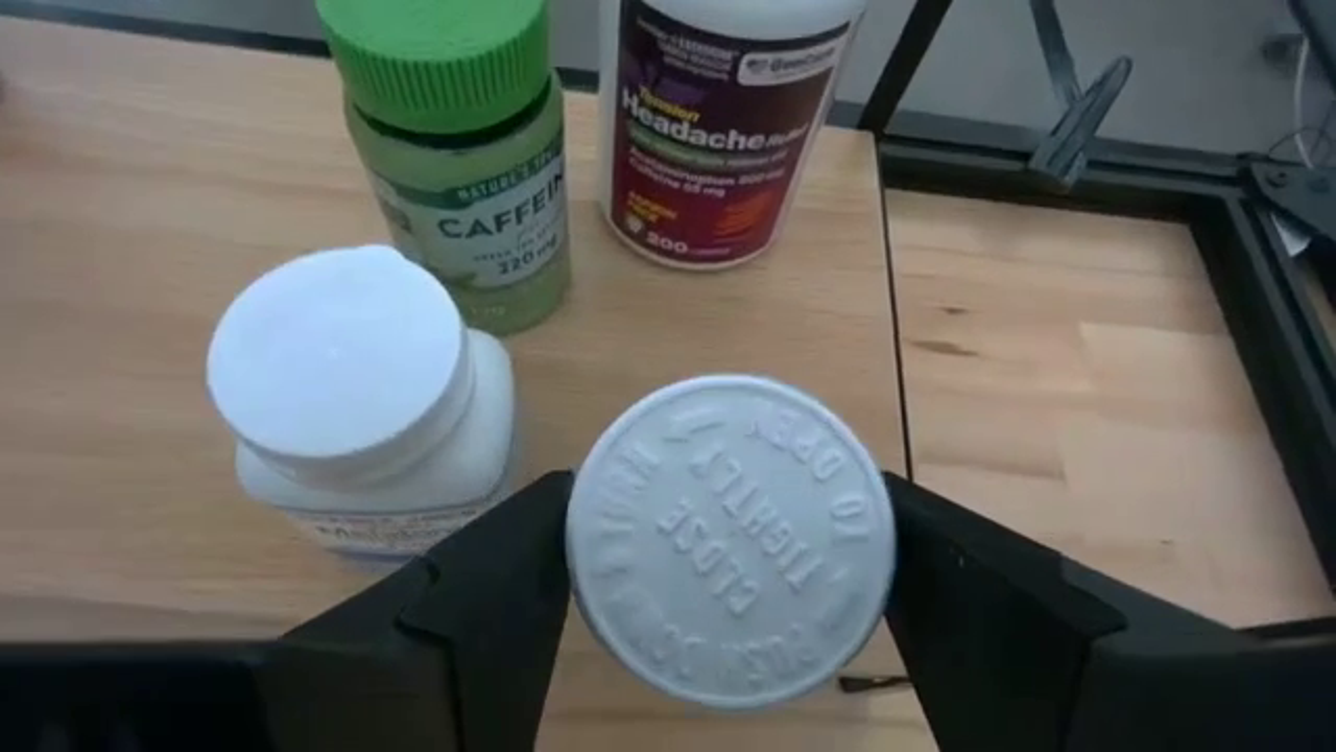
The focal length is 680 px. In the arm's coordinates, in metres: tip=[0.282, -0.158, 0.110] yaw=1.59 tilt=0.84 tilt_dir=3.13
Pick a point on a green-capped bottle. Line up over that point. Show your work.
Green-capped bottle: at (451, 145)
Going straight down, the gripper lands at: (730, 496)
Offset right in the picture: about -0.055 m
Offset up in the picture: about 0.073 m
Picture right, in the arm's axes = (cos(yaw), sin(yaw)) = (cos(1.59), sin(1.59)) = (-0.019, 1.000)
Picture up, in the arm's axes = (-sin(yaw), cos(yaw)) = (-1.000, -0.019)
Move = offset right * picture right + offset up * picture up = -0.055 * (-0.019, 1.000) + 0.073 * (-1.000, -0.019) = (-0.072, -0.056) m
Goal = tip + move = (0.282, -0.158) + (-0.072, -0.056) = (0.210, -0.214) m
Length of the move = sqrt((-0.072)^2 + (-0.056)^2) = 0.091 m
Already lined up (within 0.02 m)? 0.091 >= 0.02, so no
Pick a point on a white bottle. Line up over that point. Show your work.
White bottle: at (729, 554)
Going straight down, the gripper lands at: (730, 496)
Offset right in the picture: about -0.002 m
Offset up in the picture: about -0.013 m
Picture right, in the arm's axes = (cos(yaw), sin(yaw)) = (cos(1.59), sin(1.59)) = (-0.019, 1.000)
Picture up, in the arm's axes = (-sin(yaw), cos(yaw)) = (-1.000, -0.019)
Move = offset right * picture right + offset up * picture up = -0.002 * (-0.019, 1.000) + (-0.013) * (-1.000, -0.019) = (0.013, -0.002) m
Goal = tip + move = (0.282, -0.158) + (0.013, -0.002) = (0.295, -0.160) m
Length of the move = sqrt(0.013^2 + (-0.002)^2) = 0.013 m
Already lined up (within 0.02 m)? 0.013 < 0.02, so yes
